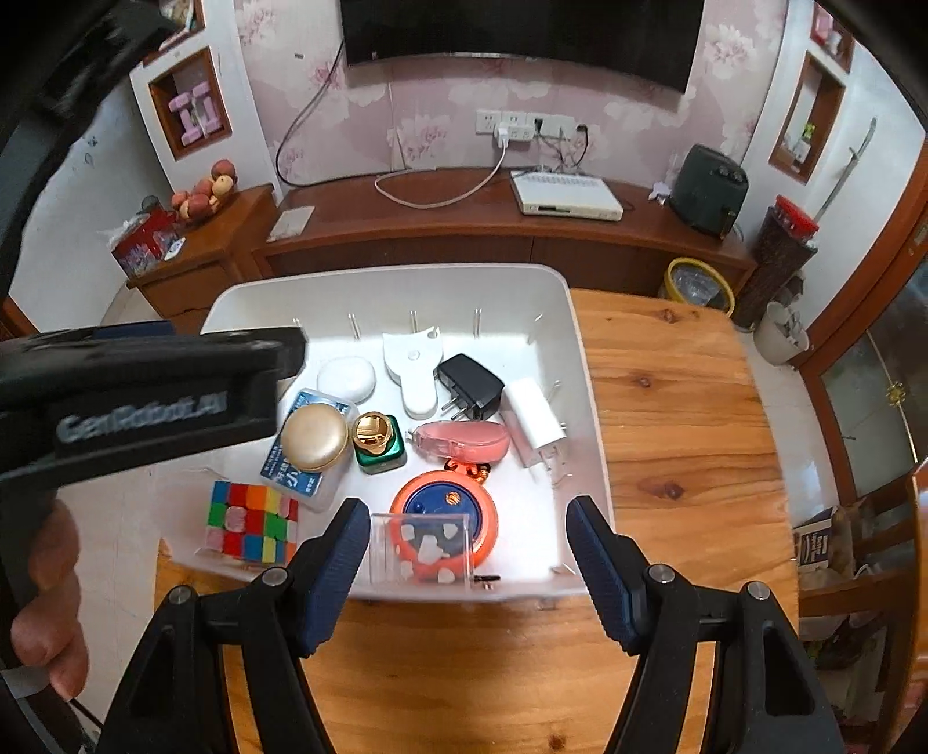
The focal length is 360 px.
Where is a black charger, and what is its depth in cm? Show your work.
Pixel: (470, 385)
Endpoints: (438, 364), (495, 413)
Size in the image = √((495 - 438)² + (413 - 364)²) = 75 px
Actual size ≈ 6.3 cm
Depth = focal length × actual size / size in the image = 360 × 6.3 / 75 = 30.2 cm
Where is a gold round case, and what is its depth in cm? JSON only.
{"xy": [316, 435], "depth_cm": 24.1}
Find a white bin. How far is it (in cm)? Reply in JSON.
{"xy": [580, 372], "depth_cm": 23.4}
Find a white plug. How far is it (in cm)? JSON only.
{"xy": [537, 420], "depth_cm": 25.3}
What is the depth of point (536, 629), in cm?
22.7
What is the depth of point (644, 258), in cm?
98.1
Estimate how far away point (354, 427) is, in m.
0.252
